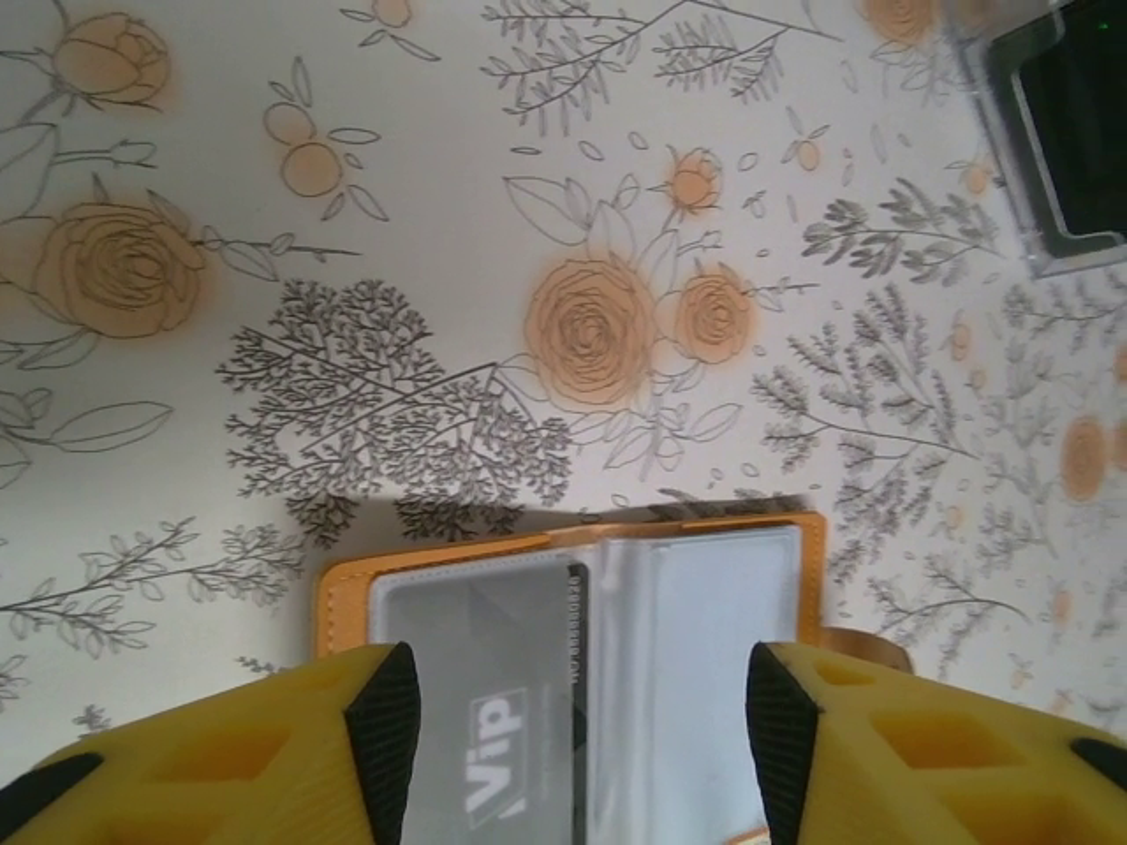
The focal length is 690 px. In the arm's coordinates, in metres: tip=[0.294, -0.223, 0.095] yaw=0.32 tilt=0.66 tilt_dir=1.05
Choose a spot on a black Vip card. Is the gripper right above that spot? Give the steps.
Black Vip card: at (495, 634)
Going straight down, the gripper lands at: (422, 567)
Offset right in the image ≈ 0.016 m
Offset up in the image ≈ -0.018 m
Image right, in the arm's axes = (cos(yaw), sin(yaw)) = (cos(0.32), sin(0.32)) = (0.949, 0.315)
Image up, in the arm's axes = (-sin(yaw), cos(yaw)) = (-0.315, 0.949)
Move = offset right * image right + offset up * image up = 0.016 * (0.949, 0.315) + (-0.018) * (-0.315, 0.949) = (0.021, -0.012) m
Goal = tip + move = (0.294, -0.223) + (0.021, -0.012) = (0.315, -0.235) m
Length of the move = sqrt(0.021^2 + (-0.012)^2) = 0.024 m
Lined up (within 0.02 m)? 0.024 >= 0.02, so no
